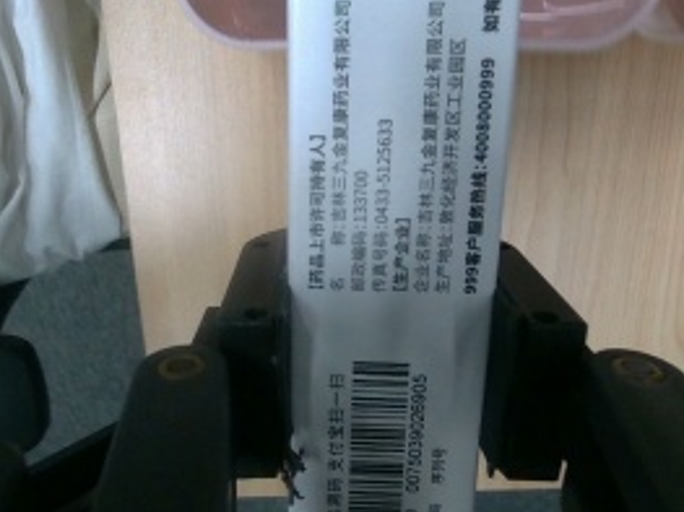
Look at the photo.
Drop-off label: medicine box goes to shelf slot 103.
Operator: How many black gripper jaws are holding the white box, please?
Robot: Two black gripper jaws are holding the white box.
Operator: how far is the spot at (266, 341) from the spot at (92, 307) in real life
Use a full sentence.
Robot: A straight line from the spot at (92, 307) to the spot at (266, 341) would be 101.1 centimeters long.
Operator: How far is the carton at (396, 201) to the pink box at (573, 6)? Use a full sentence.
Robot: The segment joining the carton at (396, 201) and the pink box at (573, 6) has a length of 27.7 centimeters.
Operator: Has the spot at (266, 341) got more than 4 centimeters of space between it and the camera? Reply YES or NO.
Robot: YES
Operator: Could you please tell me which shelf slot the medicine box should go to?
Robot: The medicine box should go to shelf slot 103.
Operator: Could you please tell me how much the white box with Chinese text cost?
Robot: I can't tell what the box cost from this photo.
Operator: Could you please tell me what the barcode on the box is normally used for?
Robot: Scanning to identify the product
